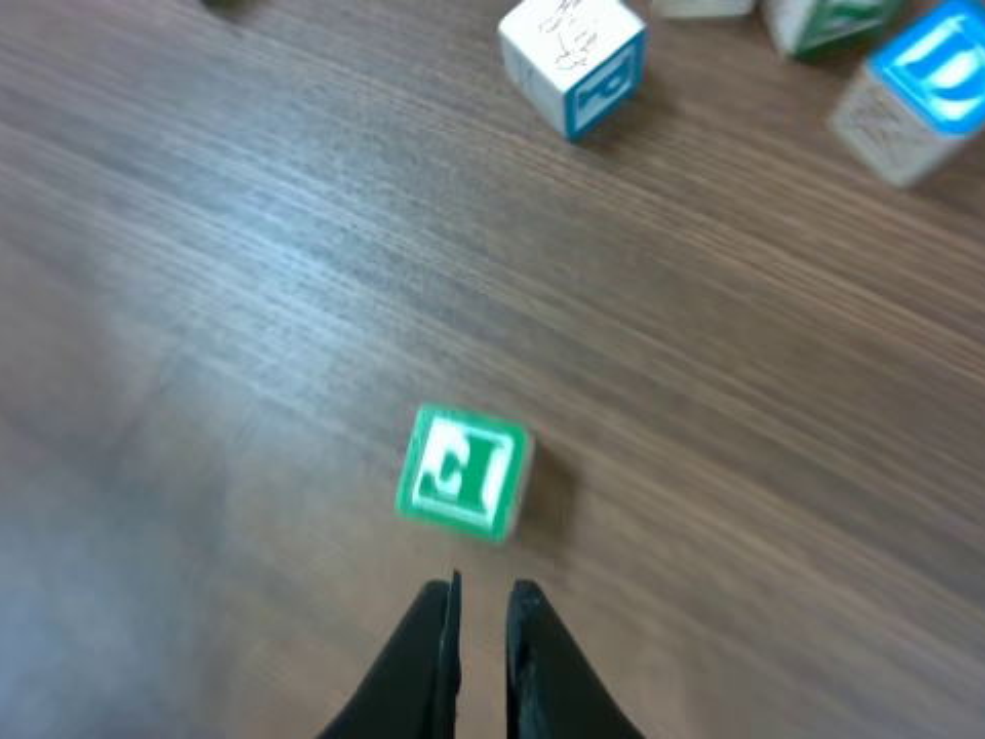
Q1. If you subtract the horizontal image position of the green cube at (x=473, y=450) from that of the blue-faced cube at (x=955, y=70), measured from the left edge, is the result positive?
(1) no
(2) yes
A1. (2) yes

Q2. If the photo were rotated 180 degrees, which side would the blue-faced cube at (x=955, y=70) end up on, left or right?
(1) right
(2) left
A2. (2) left

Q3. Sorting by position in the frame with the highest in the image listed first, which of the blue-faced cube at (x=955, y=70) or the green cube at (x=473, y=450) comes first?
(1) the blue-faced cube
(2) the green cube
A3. (1) the blue-faced cube

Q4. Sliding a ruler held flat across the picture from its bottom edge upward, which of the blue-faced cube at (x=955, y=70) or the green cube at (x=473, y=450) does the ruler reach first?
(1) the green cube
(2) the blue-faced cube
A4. (1) the green cube

